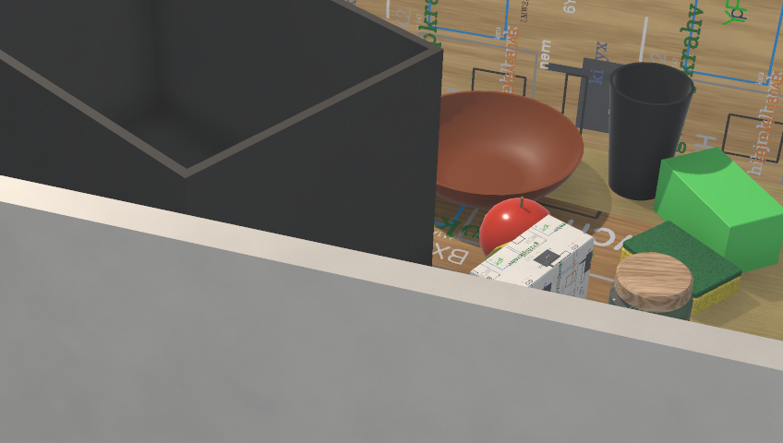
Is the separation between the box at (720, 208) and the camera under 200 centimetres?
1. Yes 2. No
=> 1
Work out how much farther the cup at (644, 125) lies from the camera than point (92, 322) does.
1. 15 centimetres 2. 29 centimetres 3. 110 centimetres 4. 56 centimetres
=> 4
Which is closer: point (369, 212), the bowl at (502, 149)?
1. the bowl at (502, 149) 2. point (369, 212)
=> 2
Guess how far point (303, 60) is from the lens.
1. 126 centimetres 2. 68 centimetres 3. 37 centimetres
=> 1
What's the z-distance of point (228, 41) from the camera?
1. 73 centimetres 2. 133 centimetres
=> 2
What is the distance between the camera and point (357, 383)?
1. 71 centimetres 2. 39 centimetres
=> 1
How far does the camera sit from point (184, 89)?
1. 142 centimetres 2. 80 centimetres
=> 1
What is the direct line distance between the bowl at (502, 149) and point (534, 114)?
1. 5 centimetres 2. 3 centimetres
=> 1
